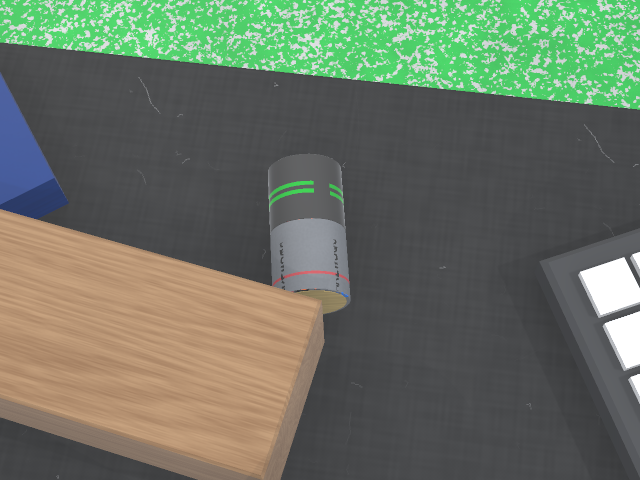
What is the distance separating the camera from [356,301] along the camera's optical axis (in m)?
0.345

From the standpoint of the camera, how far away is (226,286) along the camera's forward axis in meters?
0.302

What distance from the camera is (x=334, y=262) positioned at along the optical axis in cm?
32.6

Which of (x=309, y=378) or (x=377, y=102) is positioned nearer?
(x=309, y=378)

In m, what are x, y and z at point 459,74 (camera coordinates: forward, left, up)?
(1.157, -0.163, 0.193)

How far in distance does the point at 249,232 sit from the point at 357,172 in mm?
46

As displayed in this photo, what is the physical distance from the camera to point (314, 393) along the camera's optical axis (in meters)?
0.332

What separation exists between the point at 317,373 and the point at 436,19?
919 mm

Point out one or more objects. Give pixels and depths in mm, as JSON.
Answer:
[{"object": "battery", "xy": [309, 229], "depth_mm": 328}]

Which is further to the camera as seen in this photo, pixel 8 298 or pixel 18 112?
pixel 18 112

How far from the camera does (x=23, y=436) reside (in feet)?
1.077

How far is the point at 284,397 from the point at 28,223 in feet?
0.324

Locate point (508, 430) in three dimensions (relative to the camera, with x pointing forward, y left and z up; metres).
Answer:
(0.326, -0.062, -0.063)

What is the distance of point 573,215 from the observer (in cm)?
35.6

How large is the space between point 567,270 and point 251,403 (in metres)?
0.118

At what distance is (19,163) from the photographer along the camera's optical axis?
13.65 inches

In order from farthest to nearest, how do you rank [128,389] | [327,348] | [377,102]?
1. [377,102]
2. [327,348]
3. [128,389]

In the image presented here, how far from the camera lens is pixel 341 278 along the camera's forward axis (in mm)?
326
